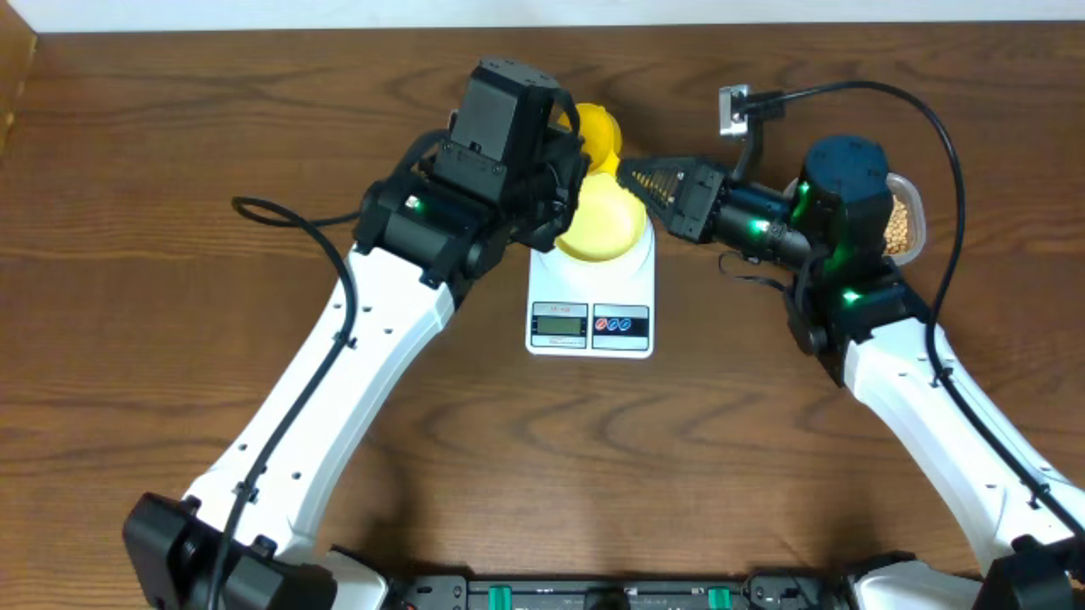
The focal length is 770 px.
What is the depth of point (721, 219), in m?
0.635
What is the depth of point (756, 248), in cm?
63.1
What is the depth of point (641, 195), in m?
0.680
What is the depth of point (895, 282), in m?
0.576
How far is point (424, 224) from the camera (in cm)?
46.9
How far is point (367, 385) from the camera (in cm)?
43.9
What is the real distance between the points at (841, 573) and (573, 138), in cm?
45.8
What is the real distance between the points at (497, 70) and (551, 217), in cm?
15.6
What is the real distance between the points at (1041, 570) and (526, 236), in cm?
41.6
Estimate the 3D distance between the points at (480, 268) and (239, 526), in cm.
20.3
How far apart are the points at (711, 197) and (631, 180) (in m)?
0.094
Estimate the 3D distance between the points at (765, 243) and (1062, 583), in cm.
31.5
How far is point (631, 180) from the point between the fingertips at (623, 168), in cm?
1.6
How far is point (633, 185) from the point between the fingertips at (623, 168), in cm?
2.1
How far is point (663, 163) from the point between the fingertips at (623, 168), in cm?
4.2
